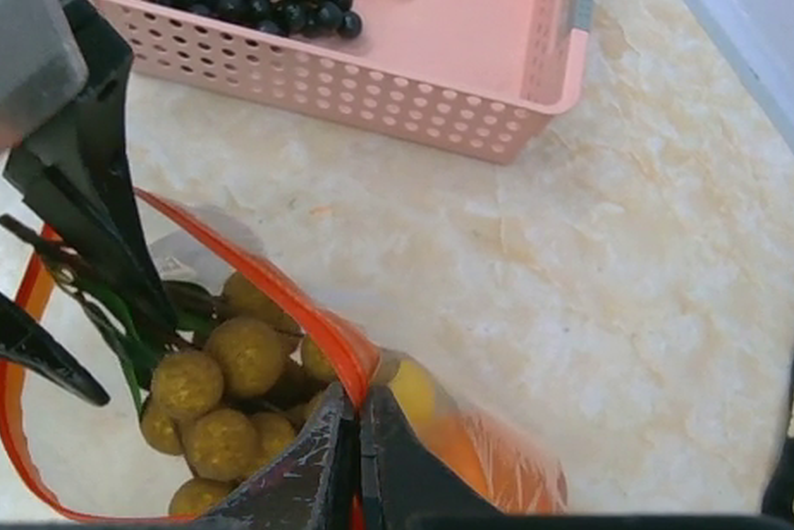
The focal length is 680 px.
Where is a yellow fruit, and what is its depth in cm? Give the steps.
Location: (186, 384)
Edges: (152, 385), (224, 385)
Apparent span = 224 - 152 = 72 px
True span ≈ 2.3 cm
Depth = focal length × true span / apparent span = 680 × 2.3 / 72 = 21.7 cm
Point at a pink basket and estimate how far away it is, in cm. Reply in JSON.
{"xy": [466, 62], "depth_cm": 48.4}
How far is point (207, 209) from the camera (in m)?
0.429
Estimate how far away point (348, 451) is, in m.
0.106
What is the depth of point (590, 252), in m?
0.461
